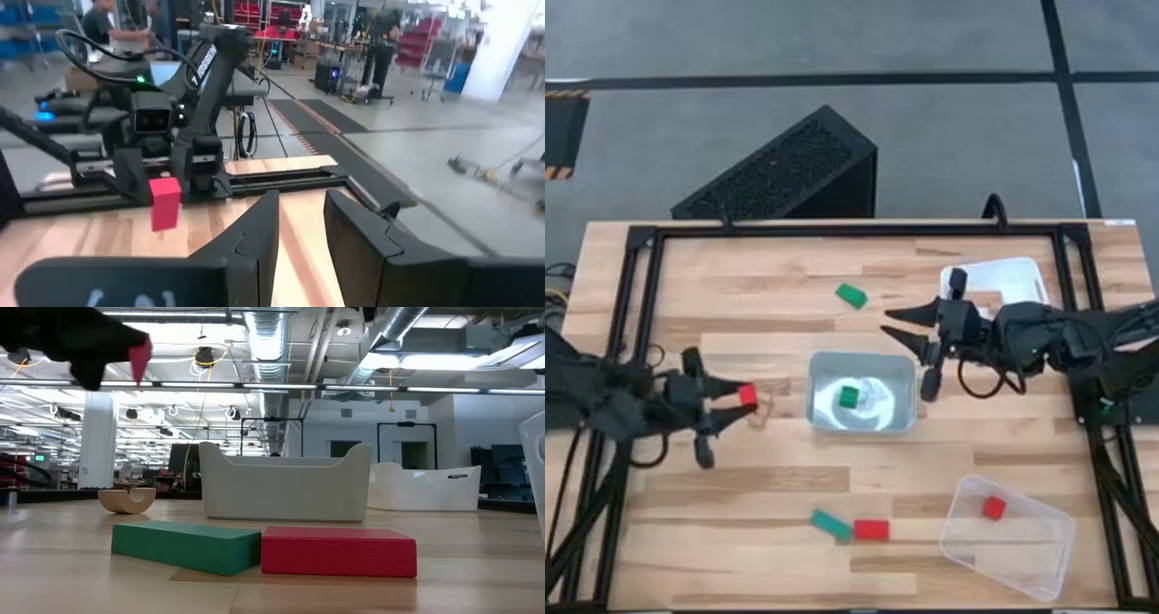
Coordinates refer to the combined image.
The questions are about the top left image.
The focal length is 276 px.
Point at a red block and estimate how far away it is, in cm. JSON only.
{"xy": [164, 202], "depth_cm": 30.7}
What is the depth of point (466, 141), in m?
3.536
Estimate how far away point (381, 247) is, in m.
0.062
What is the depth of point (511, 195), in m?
2.434
